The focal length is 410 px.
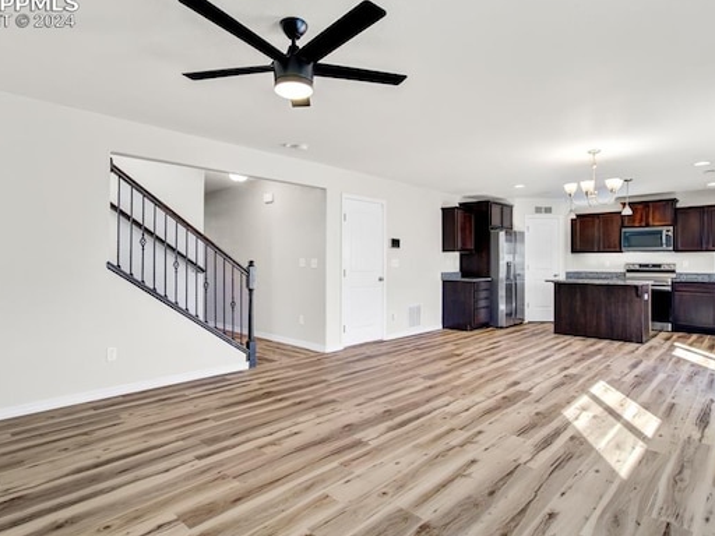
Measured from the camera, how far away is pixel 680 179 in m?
6.44

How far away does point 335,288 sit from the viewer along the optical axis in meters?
5.61

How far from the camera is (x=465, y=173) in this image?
607cm

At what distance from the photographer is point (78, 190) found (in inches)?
138

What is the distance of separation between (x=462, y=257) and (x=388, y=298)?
7.94ft

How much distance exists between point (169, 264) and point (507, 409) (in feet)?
14.7

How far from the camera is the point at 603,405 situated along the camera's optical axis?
11.5ft

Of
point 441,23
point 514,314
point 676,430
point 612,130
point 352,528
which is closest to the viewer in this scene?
point 352,528

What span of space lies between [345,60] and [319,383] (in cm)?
289

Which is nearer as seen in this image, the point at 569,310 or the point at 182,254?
the point at 182,254

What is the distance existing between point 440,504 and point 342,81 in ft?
8.96

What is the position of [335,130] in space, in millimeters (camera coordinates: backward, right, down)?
(-4090, -215, -1352)

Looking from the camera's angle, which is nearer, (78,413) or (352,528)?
(352,528)

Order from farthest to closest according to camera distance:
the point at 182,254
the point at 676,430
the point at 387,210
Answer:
the point at 387,210 > the point at 182,254 > the point at 676,430

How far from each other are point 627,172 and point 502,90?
12.8 feet

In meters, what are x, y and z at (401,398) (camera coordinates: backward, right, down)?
(-3.66, 0.39, 1.16)

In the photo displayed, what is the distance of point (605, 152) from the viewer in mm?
4913

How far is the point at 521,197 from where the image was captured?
8355mm

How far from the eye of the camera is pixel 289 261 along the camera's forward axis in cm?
605

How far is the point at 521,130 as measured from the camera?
4118 millimetres

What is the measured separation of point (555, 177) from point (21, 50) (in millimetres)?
6397

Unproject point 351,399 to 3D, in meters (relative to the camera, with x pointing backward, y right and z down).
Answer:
(-3.62, -0.06, 1.16)

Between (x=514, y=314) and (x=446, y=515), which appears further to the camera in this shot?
(x=514, y=314)
